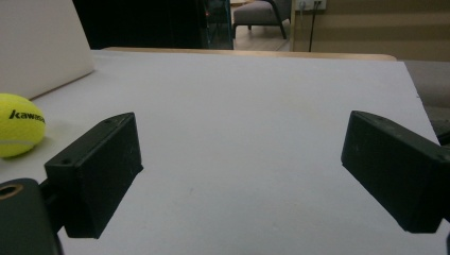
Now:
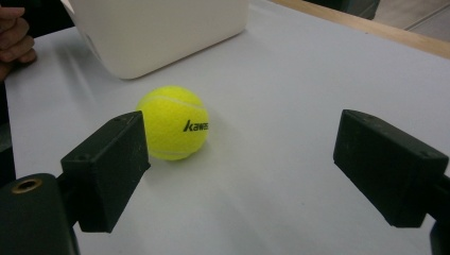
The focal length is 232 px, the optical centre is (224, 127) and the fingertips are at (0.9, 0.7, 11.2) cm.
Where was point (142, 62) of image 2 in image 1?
out of view
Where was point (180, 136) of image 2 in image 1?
[7, 123]
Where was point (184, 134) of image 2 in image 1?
[10, 121]
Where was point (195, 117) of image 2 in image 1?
[22, 108]
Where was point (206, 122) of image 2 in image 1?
[37, 114]
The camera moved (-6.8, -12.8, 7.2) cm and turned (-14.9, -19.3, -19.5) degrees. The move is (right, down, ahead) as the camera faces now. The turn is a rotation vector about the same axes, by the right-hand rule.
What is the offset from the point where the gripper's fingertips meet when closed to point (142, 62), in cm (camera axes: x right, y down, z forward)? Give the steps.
In image 1: out of view, so can't triangulate
Depth ≈ 30.6 cm
Right of the camera = (x − centre x) × depth / focal length = (142 − 224) × 30.6 / 232 = -10.8 cm
Down from the camera = (y − centre y) × depth / focal length = (62 − 127) × 30.6 / 232 = -8.6 cm
From the fingertips = (right, down, depth) − fingertips = (-10.8, -8.6, 30.6) − (0.9, 0.7, 11.2) = (-11.7, -9.3, 19.4) cm
Is that point where the fingertips would close? no
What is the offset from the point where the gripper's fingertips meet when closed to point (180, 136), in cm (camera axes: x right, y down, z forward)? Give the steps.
In image 1: (7, 123)
Lens distortion: small
Without the rotation = (7, 123) rotated by (14.9, 19.3, 19.5) degrees = (132, 18)
Shift in y = 18 − 136 = -118 px
Pixels from centre = 18 − 127 = -109 px
Depth = (focal length × move down − pixels from centre × move ahead) / shift = (232 × (-12.8) − (-109) × 7.2) / (-118) = (-2969.6 − (-784.8)) / (-118) = -2184.8 / (-118) = 18.5 cm
Right of the camera = (x − centre x) × depth / focal length = (180 − 224) × 18.5 / 232 = -3.5 cm
Down from the camera = (y − centre y) × depth / focal length = (136 − 127) × 18.5 / 232 = 0.7 cm
From the fingertips = (right, down, depth) − fingertips = (-3.5, 0.7, 18.5) − (0.9, 0.7, 11.2) = (-4.4, 0.0, 7.3) cm
Is that point where the fingertips would close? no
